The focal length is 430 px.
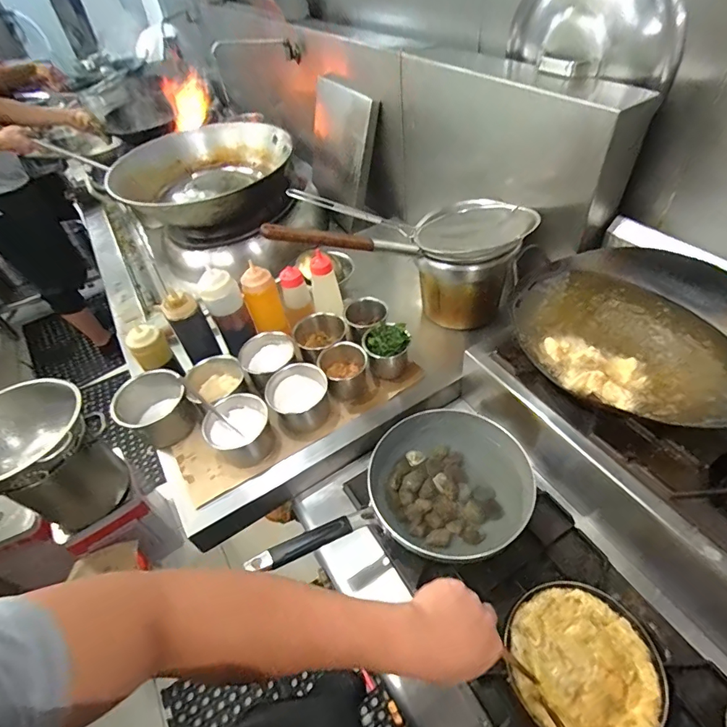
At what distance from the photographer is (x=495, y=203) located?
3.092 feet

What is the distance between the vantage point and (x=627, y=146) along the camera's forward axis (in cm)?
74.9

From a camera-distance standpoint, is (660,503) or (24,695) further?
(660,503)

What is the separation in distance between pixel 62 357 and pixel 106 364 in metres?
0.194

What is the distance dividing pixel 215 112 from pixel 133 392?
1.799 m

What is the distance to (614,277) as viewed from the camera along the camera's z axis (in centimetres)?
83.0

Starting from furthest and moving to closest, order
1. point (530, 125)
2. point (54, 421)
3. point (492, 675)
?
1. point (530, 125)
2. point (54, 421)
3. point (492, 675)

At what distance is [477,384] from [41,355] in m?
2.048

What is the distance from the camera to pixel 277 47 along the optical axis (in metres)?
1.517

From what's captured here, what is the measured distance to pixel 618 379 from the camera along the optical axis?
2.201 feet

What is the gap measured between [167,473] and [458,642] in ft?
5.051

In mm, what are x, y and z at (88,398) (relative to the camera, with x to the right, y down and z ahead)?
(-1284, 163, 2024)

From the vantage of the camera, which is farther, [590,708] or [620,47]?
[620,47]

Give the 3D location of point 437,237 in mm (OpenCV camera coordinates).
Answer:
(154, -264, 905)

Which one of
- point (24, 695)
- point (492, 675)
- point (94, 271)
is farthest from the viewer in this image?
point (94, 271)

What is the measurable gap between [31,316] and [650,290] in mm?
2490

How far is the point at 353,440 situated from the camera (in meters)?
0.843

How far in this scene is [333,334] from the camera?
0.992m

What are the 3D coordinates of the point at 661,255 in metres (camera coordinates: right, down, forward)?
(0.538, -0.194, 0.782)

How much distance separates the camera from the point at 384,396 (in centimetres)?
89.2

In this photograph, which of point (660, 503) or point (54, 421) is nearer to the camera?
point (660, 503)

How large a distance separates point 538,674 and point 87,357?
2.131 metres

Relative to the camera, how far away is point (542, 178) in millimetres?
912
